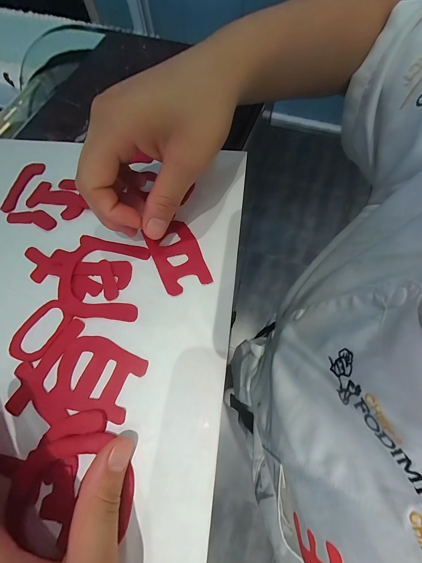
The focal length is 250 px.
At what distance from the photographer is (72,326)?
175 millimetres

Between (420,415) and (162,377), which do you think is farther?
(162,377)

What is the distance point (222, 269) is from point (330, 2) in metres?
0.228

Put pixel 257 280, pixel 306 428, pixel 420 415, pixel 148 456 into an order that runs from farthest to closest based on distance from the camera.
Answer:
pixel 257 280 > pixel 306 428 > pixel 148 456 > pixel 420 415

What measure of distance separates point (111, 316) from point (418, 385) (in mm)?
180

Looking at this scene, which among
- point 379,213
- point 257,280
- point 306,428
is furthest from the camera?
point 257,280

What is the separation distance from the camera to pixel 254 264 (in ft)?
4.938

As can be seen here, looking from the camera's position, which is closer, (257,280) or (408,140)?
(408,140)

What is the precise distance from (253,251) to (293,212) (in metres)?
0.399

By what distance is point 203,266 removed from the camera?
189 millimetres

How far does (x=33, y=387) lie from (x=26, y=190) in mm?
165

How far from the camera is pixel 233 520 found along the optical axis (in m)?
1.069

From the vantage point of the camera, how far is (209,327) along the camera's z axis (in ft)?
0.569

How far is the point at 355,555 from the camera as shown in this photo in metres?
0.129

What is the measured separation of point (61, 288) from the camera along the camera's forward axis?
7.28 inches

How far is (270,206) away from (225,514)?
1.593m

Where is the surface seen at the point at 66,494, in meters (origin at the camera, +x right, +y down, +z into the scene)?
(-0.081, 0.118, 0.141)

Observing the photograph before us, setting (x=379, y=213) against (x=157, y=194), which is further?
(x=379, y=213)

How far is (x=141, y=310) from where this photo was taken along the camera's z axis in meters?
0.178

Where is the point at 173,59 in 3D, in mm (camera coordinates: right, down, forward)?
(-22, -131, 150)

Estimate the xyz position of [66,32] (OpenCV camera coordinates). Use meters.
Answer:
(-0.193, -0.333, 0.340)

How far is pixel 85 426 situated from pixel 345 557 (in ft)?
0.510

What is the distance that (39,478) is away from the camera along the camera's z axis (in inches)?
5.60
